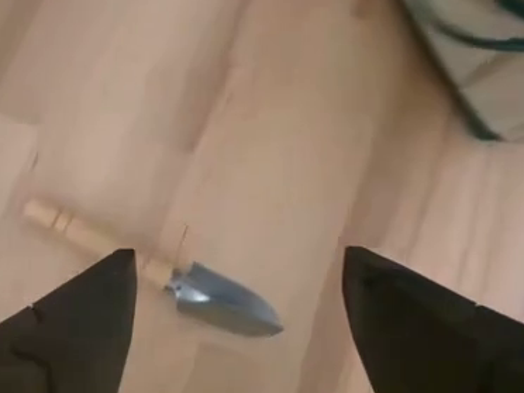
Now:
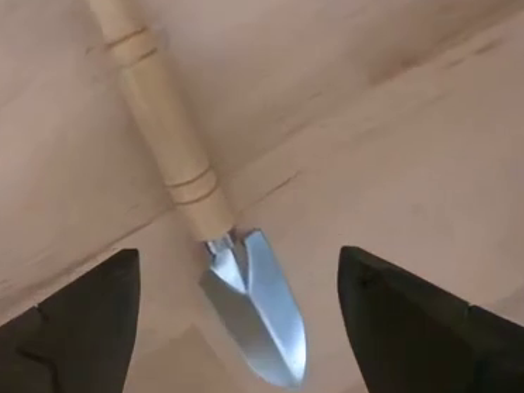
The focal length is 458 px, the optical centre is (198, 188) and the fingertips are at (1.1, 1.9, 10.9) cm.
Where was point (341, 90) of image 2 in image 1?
[177, 166]
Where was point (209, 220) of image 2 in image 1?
[159, 272]
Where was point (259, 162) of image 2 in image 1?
[163, 232]
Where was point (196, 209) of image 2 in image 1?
[148, 272]
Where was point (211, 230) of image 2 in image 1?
[164, 277]
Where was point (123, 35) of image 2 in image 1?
[54, 217]
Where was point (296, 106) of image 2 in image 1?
[160, 190]
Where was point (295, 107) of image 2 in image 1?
[160, 191]
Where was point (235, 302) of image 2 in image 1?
[208, 308]
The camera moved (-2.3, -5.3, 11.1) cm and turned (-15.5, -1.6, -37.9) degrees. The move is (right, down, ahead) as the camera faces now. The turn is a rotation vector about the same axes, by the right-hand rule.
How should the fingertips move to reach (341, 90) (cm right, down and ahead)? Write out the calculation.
In image 1: (177, 166)
Lens distortion: small
Without the rotation = (177, 166) rotated by (15.5, 1.6, 37.9) degrees = (248, 42)
Shift in x = 248 - 341 = -93 px
Pixels from centre = 248 - 198 = 50 px
Depth = (focal length · move right - pixels from centre · move ahead) / shift = (458 · (-2.3) - 50 · 11.1) / (-93) = (-1053.4 - 555) / (-93) = -1608.4 / (-93) = 17.3 cm
Right of the camera = (x - centre x) · depth / focal length = (341 - 198) · 17.3 / 458 = 5.4 cm
Down from the camera = (y - centre y) · depth / focal length = (90 - 188) · 17.3 / 458 = -3.7 cm
Offset = (right, down, depth) - fingertips = (5.4, -3.7, 17.3) - (1.1, 1.9, 10.9) = (4.3, -5.6, 6.4) cm
Between the fingers? no
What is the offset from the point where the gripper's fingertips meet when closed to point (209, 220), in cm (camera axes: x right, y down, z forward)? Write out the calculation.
In image 1: (159, 272)
Lens distortion: small
Without the rotation = (159, 272) rotated by (15.5, 1.6, 37.9) degrees = (168, 119)
Shift in y = 119 - 220 = -101 px
Pixels from centre = 119 - 188 = -69 px
Depth = (focal length · move down - pixels from centre · move ahead) / shift = (458 · (-5.3) - (-69) · 11.1) / (-101) = (-2427.4 - (-765.9)) / (-101) = -1661.5 / (-101) = 16.5 cm
Right of the camera = (x - centre x) · depth / focal length = (209 - 198) · 16.5 / 458 = 0.4 cm
Down from the camera = (y - centre y) · depth / focal length = (220 - 188) · 16.5 / 458 = 1.2 cm
Offset = (right, down, depth) - fingertips = (0.4, 1.2, 16.5) - (1.1, 1.9, 10.9) = (-0.7, -0.7, 5.6) cm
Between the fingers? no
